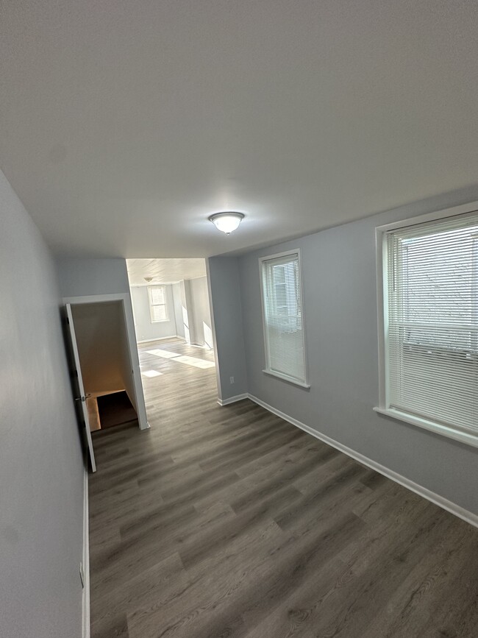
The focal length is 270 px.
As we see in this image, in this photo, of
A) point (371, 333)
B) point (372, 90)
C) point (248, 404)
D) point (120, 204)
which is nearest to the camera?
point (372, 90)

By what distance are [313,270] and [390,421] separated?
1.75m

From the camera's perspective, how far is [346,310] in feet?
9.31

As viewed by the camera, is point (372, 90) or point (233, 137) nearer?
point (372, 90)

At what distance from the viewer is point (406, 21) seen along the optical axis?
0.65m

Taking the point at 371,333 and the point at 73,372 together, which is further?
the point at 73,372

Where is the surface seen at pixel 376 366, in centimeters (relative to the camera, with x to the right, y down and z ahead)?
(134, 47, 262)

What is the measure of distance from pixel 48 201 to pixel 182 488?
8.91ft

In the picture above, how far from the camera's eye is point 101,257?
11.7 ft

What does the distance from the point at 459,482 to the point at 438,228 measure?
79.3 inches

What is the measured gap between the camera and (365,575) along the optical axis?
1.79m

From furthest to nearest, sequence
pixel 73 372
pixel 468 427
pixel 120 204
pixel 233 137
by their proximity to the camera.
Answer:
pixel 73 372, pixel 468 427, pixel 120 204, pixel 233 137

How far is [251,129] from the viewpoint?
1.04m

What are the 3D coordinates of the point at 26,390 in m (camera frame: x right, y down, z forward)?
(-0.87, 0.29, 1.11)

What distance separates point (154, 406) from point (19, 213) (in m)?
4.03

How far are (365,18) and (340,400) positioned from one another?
306 cm

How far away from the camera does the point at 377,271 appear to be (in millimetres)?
2475

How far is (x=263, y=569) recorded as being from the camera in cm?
187

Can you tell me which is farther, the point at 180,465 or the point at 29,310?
the point at 180,465

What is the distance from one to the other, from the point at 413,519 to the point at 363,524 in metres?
0.41

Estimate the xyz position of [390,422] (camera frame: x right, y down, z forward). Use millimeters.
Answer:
(1449, 987, 2576)

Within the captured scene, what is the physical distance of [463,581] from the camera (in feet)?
5.60

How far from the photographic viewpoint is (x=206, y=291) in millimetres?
9398
